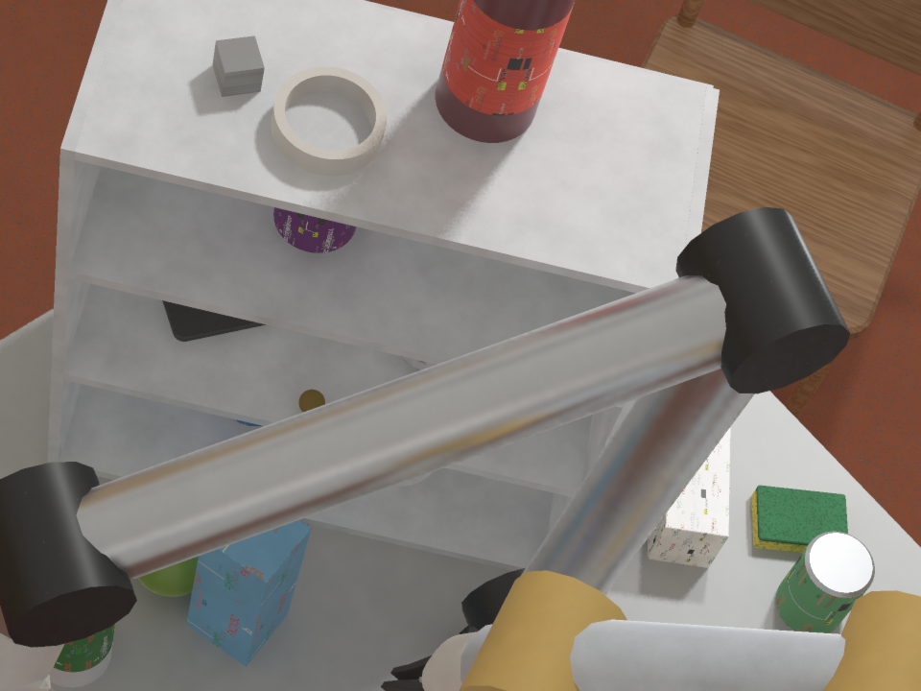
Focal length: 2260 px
[request] So how far away from us is the box located at (247, 589) in this picture, in metres?
[reply] 2.1 metres
[request] I need the depth offset of the ball located at (311, 400) relative to the block located at (238, 66), please. [metres]
[reply] 0.3 metres
[request] What distance separates the spot at (812, 431) from the camera, in metres?
[reply] 3.6 metres
[request] What depth does the camera see the can located at (825, 583) at, in metres?
[reply] 2.3 metres
[request] Depth estimate for the spot at (720, 463), please. [metres]
[reply] 2.4 metres
